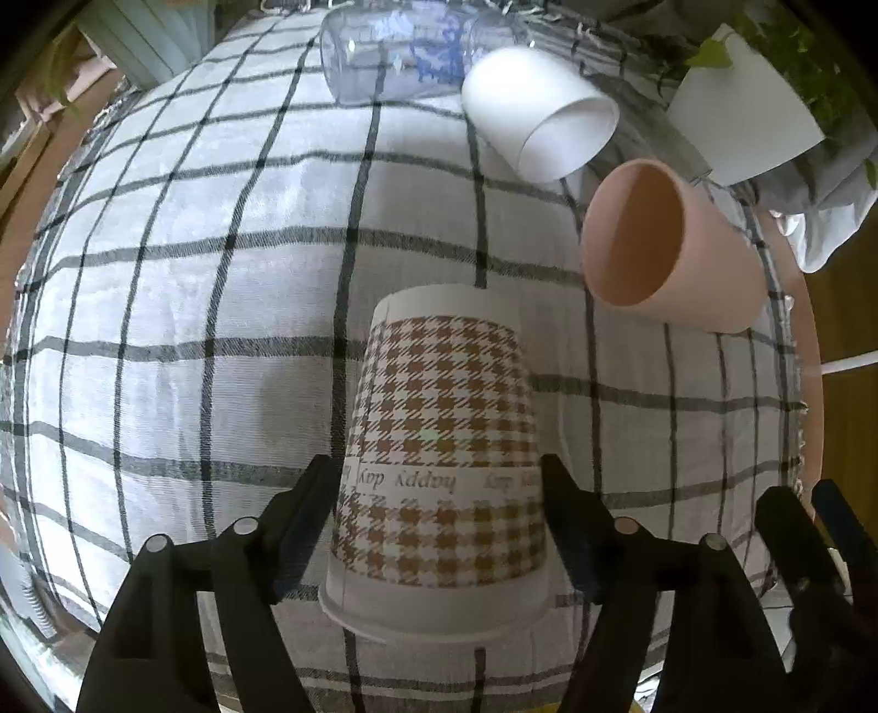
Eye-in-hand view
**Question:** I'm curious how wide the paper cup at [437, 553] is. I need it in cm. Roughly is fine.
**Answer:** Looks like 5 centimetres.

**Question:** Give the depth of the paper cup at [437, 553] relative to the camera. I need it in cm. Roughly is fine.
**Answer:** 7 centimetres.

**Question:** How far into the scene is the checked cloth at [224, 236], counting from the camera in cm? Roughly is fine.
**Answer:** Somewhere near 13 centimetres.

